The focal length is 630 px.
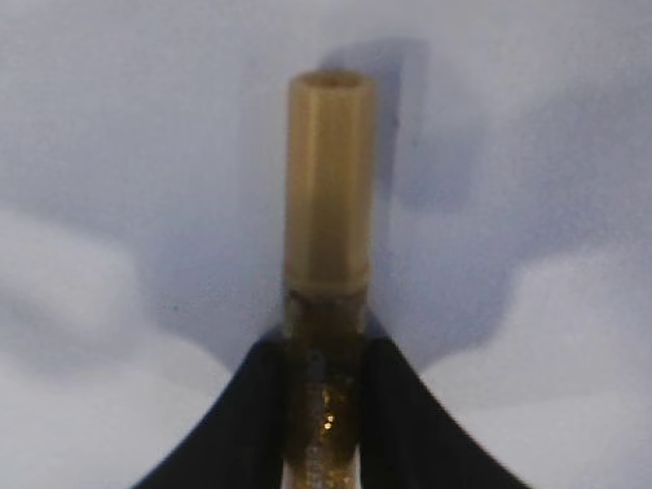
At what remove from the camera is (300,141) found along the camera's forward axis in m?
0.09

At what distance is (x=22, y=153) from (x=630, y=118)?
9.4 cm

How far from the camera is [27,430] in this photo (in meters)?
0.14

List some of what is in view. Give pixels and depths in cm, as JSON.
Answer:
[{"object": "tube", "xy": [329, 186], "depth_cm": 9.3}]

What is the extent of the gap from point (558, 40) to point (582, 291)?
0.141ft

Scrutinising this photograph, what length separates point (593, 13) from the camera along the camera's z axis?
0.283 feet

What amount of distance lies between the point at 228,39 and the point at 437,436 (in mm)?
62

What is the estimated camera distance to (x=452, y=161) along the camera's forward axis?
9.8cm

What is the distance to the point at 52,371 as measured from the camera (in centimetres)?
12.6

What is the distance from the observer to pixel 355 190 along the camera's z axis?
94 mm

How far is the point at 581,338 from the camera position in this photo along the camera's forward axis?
11.3cm

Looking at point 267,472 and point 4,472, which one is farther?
point 4,472

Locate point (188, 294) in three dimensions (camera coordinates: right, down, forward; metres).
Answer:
(-0.025, 0.009, 0.114)

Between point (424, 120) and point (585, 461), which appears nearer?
point (424, 120)

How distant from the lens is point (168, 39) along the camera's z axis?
92 millimetres

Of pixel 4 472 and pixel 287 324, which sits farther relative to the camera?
pixel 4 472

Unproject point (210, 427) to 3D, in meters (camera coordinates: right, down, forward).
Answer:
(-0.016, 0.025, 0.087)

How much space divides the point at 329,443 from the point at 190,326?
1.29 inches
